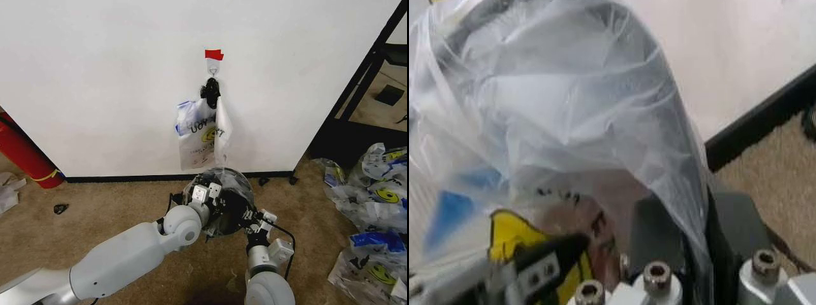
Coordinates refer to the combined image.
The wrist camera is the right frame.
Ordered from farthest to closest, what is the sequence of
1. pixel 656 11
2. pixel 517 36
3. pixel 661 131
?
pixel 656 11 → pixel 517 36 → pixel 661 131

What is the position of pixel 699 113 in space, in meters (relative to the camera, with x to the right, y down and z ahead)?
(0.133, -0.044, 0.502)

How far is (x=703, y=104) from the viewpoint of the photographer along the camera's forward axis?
498mm

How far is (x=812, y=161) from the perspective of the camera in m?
0.465

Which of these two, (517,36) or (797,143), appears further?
(797,143)

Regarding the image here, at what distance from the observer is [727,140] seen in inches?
20.68

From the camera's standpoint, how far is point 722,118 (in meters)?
0.514

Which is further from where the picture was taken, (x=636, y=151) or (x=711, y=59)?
(x=711, y=59)

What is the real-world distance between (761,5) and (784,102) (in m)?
0.130

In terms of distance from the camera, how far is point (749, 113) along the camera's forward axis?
515 millimetres

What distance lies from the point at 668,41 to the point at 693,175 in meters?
0.361

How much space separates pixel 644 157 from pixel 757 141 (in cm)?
47.7

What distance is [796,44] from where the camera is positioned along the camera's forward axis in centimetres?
47.8

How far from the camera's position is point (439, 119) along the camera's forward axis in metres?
0.164

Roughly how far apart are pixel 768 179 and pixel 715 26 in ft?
0.623

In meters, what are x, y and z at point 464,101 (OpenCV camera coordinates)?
(-0.065, -0.017, 0.157)

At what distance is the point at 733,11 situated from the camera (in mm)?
444
